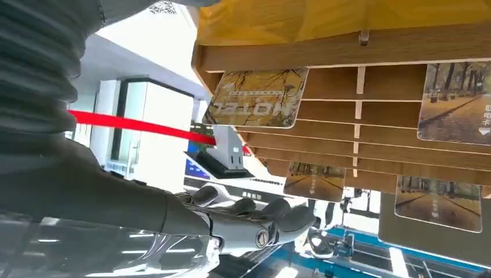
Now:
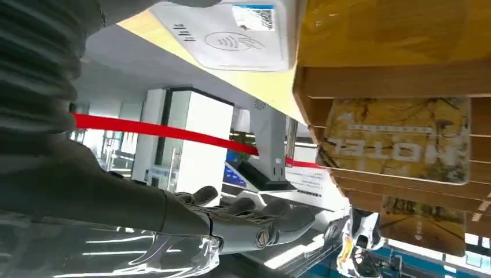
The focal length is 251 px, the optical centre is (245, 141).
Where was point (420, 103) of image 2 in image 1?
[278, 74]
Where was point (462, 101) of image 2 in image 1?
[303, 71]
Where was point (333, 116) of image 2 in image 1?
[220, 86]
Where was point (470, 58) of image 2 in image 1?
[307, 39]
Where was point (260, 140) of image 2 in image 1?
[218, 130]
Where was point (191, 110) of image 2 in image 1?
[148, 102]
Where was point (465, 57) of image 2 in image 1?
[304, 38]
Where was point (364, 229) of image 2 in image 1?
[316, 209]
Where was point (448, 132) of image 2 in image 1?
[290, 93]
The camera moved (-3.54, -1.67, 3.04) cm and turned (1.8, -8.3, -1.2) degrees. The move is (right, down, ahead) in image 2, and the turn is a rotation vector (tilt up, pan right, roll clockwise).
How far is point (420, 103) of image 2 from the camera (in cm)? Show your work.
In image 1: (278, 74)
Lens distortion: small
Corrected for the turn = (278, 74) rotated by (-1.8, 8.3, 1.2) degrees = (317, 82)
Disparity in x = 317 − 420 = -103 px
Pixels from centre = 317 − 245 = 72 px
Depth = (focal length × move right − pixels from centre × move ahead) / disparity = (251 × (-3.54) − 72 × 3.04) / (-103) = (-888.54 − 218.88) / (-103) = -1107.42 / (-103) = 10.8 cm
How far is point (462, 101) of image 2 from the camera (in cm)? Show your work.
In image 1: (303, 71)
Lens distortion: small
Corrected for the turn = (303, 71) rotated by (-1.8, 8.3, 1.2) degrees = (344, 78)
Disparity in x = 344 − 462 = -118 px
Pixels from centre = 344 − 245 = 99 px
Depth = (focal length × move right − pixels from centre × move ahead) / disparity = (251 × (-3.54) − 99 × 3.04) / (-118) = (-888.54 − 300.96) / (-118) = -1189.5 / (-118) = 10.1 cm
